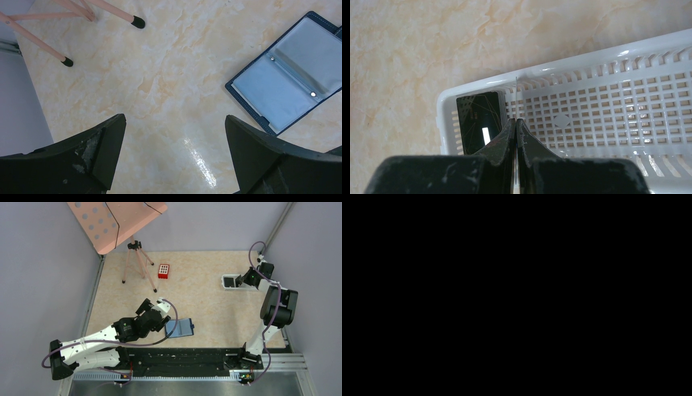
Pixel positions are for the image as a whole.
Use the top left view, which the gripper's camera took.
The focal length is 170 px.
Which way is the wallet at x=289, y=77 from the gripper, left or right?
right
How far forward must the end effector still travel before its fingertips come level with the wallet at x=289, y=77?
3.7 inches
